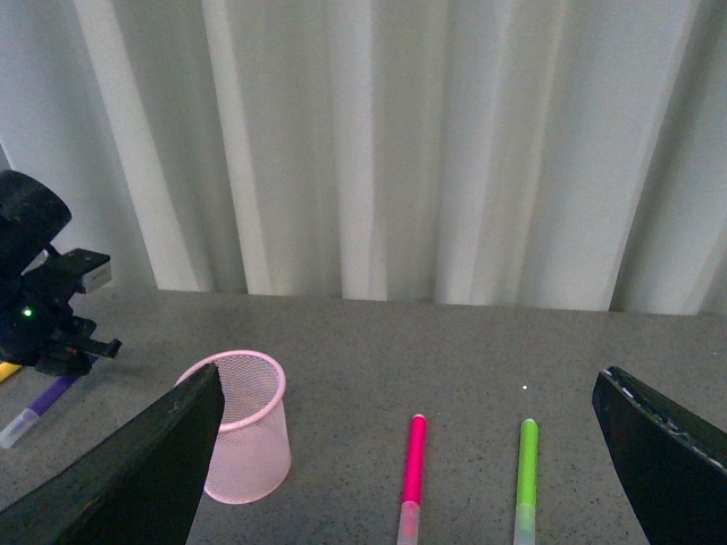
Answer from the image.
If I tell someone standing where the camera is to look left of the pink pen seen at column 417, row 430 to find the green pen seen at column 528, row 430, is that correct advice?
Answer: No.
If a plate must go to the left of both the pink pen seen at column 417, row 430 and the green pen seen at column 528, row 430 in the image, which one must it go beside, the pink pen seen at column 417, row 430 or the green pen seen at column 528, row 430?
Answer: The pink pen.
